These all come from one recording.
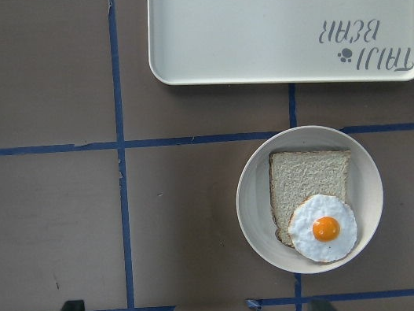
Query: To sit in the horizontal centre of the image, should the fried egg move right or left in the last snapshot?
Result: Left.
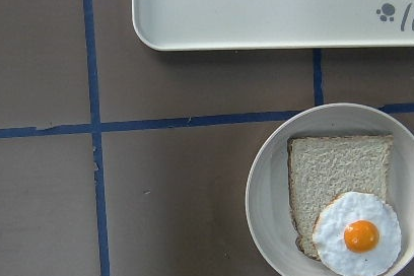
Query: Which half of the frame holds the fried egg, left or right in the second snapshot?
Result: Right.
